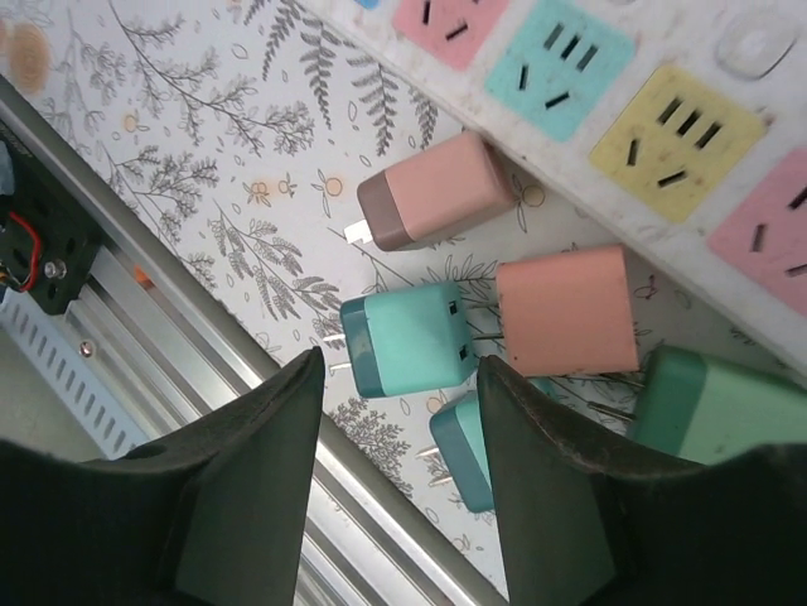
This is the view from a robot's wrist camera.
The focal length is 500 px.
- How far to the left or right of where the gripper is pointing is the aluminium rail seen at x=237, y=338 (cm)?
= left: 8.7
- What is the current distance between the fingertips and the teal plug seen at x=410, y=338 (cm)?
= 3.9
